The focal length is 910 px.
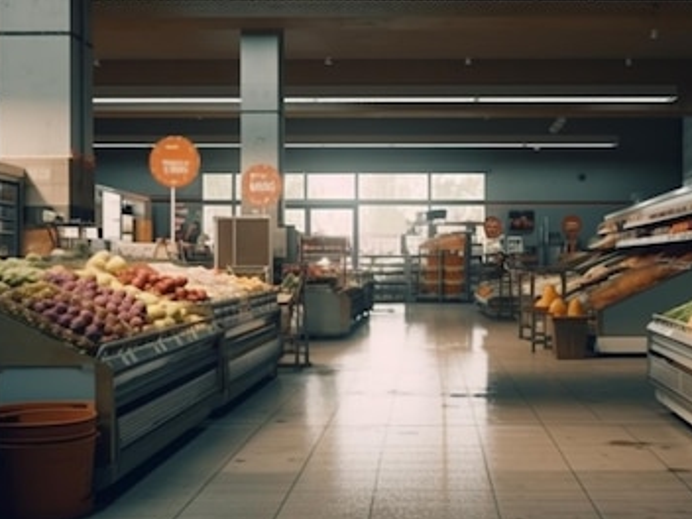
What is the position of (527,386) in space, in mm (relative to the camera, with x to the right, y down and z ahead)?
(1715, 1196, 8419)

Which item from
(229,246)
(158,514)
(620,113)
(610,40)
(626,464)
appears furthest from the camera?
(620,113)

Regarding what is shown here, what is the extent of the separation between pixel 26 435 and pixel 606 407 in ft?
15.1

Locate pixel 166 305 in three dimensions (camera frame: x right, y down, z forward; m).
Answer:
(-1.24, 0.32, 6.41)

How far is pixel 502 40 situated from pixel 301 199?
13.1 m

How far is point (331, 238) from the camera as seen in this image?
53.4 feet

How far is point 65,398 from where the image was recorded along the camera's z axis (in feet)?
15.5

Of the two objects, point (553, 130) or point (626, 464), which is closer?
point (626, 464)

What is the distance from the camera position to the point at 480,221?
2634 centimetres

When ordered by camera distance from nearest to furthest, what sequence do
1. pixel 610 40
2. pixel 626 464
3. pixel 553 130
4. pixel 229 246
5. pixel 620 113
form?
pixel 626 464 → pixel 229 246 → pixel 610 40 → pixel 620 113 → pixel 553 130

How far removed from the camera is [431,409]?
716cm

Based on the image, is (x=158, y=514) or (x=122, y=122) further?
(x=122, y=122)

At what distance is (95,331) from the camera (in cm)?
487

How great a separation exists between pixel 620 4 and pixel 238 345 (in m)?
6.42

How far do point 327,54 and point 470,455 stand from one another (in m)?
11.0

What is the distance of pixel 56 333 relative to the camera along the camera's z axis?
479cm

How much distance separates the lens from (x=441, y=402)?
24.8 ft

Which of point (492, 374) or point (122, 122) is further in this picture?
point (122, 122)

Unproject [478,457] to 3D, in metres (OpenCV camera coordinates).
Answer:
(0.80, 1.19, 5.40)

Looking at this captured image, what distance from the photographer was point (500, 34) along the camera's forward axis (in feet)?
46.0

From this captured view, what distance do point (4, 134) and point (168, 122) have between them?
1604 centimetres

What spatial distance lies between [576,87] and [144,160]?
567 inches

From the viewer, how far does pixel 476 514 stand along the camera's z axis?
4.16m
